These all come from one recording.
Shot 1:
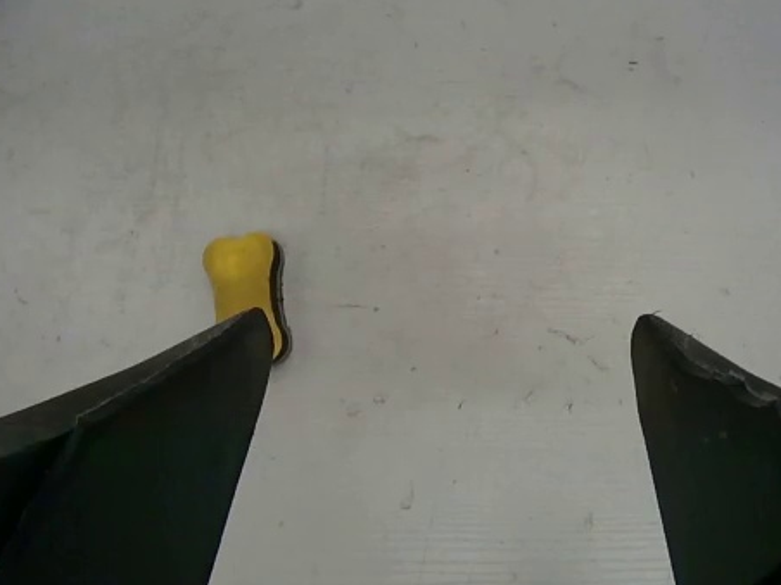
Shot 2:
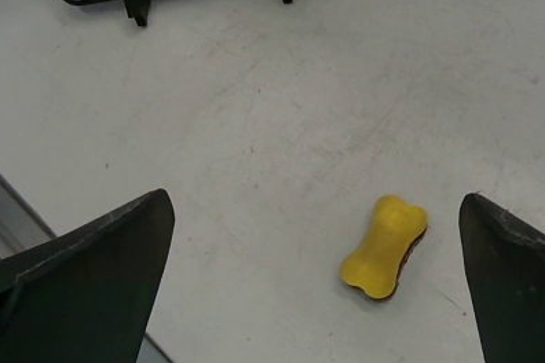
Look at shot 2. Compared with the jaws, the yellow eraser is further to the right in the image.
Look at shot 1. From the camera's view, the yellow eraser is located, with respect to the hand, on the left.
